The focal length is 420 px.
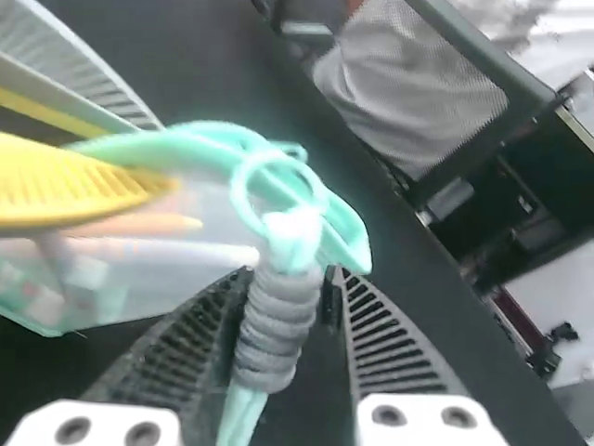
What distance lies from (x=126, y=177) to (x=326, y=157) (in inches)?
15.02

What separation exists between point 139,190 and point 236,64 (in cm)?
41.4

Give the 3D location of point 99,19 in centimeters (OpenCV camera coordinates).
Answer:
(-20.8, -20.6, 42.3)

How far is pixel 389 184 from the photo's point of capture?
52.8cm

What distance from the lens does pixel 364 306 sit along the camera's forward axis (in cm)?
11.8

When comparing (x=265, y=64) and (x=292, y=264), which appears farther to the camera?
(x=265, y=64)

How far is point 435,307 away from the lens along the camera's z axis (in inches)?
17.89

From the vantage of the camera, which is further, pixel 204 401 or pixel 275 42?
pixel 275 42

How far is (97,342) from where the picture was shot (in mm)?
271

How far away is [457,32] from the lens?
0.50 meters

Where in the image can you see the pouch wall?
(120,260)

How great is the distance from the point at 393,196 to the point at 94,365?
37.2cm

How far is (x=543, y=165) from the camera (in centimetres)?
131.1

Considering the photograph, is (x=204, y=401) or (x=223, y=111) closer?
(x=204, y=401)

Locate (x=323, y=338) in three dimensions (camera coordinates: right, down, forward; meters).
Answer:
(0.015, 0.099, 0.360)

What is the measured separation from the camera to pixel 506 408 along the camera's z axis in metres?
0.43

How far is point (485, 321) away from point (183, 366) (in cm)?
46.2

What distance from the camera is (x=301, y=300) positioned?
11.8cm
